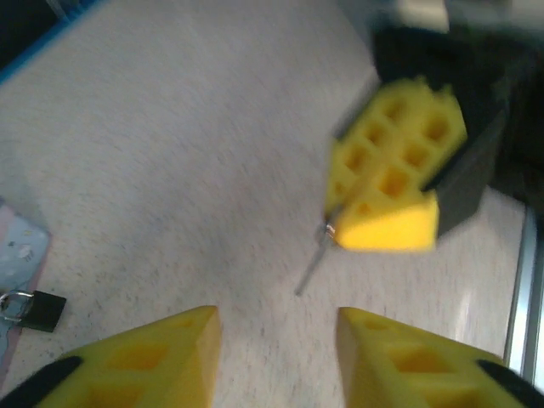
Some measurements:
<question>The key located at 313,263 and point 458,364: which is further from the camera?</question>
<answer>key located at 313,263</answer>
<question>Check: the padlock located at 34,310 nearer than 50 centimetres to camera?</question>
<answer>yes</answer>
<question>Guess how far point 223,249 is from the lens. Use centimeters. A rough figure will do.</question>
<answer>34</answer>
<question>How much depth separates point 321,269 from point 196,96? Use centimeters. A rough figure will do.</question>
<answer>14</answer>
<question>distance from camera to point 456,339? Use centimeters. A rough figure will do.</question>
<answer>29</answer>
<question>Let me know the depth of point 430,268. Use centimeters. A rough figure will do.</question>
<answer>32</answer>
